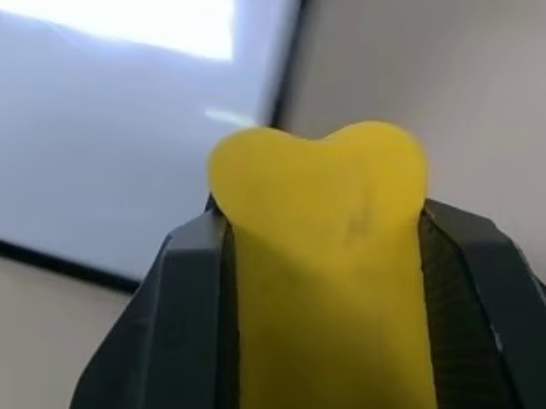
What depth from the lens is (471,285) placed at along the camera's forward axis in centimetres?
7.6

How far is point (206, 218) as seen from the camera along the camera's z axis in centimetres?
9.6

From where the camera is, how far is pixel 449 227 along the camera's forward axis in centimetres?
8.9

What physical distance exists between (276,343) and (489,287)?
0.094 ft

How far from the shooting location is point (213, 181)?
97 mm

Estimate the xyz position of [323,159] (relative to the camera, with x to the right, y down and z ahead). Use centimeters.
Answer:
(0.7, -0.6, 9.8)

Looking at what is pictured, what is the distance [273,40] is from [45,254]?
0.250ft

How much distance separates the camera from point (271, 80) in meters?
0.165

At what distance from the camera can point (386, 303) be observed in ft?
0.306

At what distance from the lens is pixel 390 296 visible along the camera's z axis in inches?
3.68

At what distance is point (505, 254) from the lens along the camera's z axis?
81mm

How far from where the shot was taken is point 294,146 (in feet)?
0.323

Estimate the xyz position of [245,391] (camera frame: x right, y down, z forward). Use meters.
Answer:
(-0.003, 0.023, 0.089)

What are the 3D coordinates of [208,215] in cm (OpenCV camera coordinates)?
(-0.9, 0.1, 9.8)
